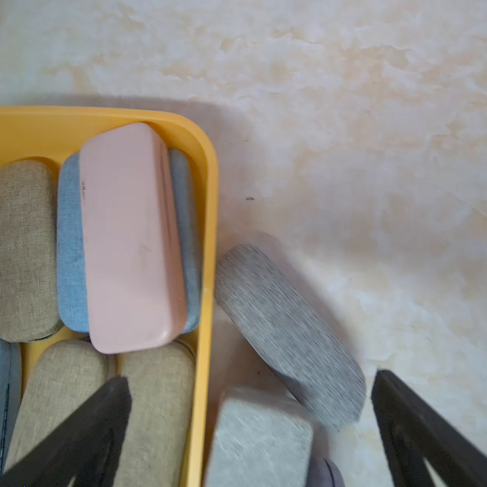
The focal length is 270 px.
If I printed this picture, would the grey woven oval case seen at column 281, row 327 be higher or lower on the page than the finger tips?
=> The grey woven oval case seen at column 281, row 327 is higher in the picture.
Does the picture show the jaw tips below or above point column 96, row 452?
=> In the picture, the jaw tips are above point column 96, row 452.
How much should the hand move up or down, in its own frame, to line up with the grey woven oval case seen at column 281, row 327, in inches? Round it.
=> You'd move 3 in down.
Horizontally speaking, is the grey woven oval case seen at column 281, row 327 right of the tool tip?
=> yes
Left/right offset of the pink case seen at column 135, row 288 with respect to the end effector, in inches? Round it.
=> Best guess: 3 in to the left.
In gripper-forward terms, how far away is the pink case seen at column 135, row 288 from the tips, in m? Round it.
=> About 0.10 m along the axis.
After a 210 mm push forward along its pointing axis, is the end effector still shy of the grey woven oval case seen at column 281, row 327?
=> no
